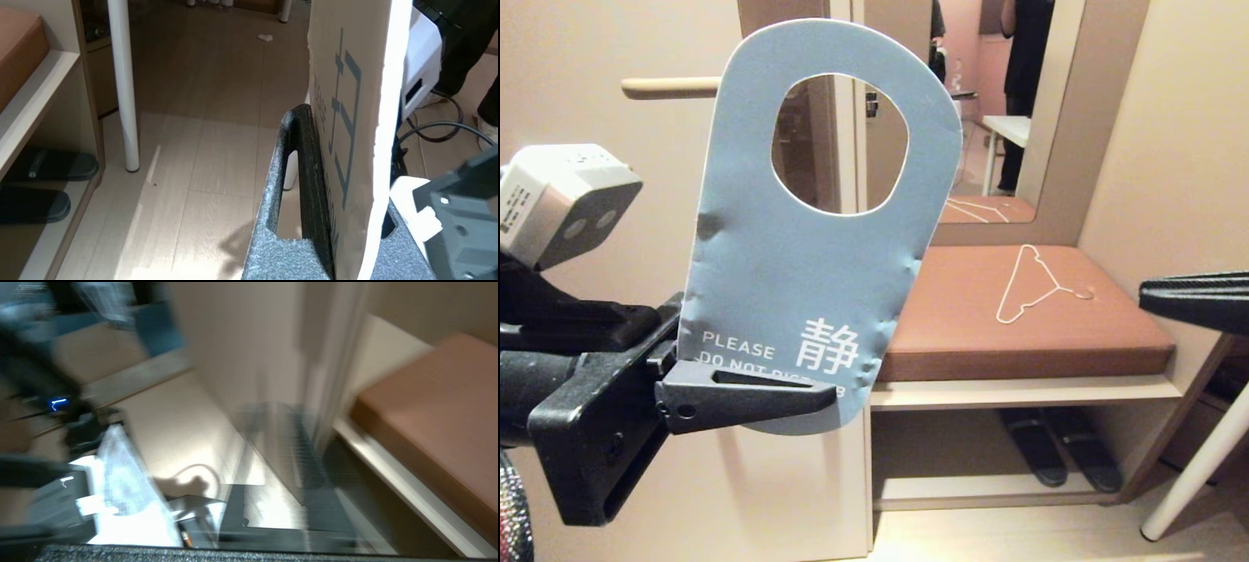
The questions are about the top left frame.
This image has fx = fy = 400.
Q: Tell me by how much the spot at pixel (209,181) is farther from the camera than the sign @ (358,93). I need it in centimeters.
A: Roughly 114.8 centimeters farther from the camera.
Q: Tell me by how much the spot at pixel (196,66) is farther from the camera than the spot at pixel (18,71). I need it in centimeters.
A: Roughly 82.8 centimeters farther from the camera.
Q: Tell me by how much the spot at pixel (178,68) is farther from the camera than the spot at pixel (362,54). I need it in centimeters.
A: Roughly 150.1 centimeters farther from the camera.
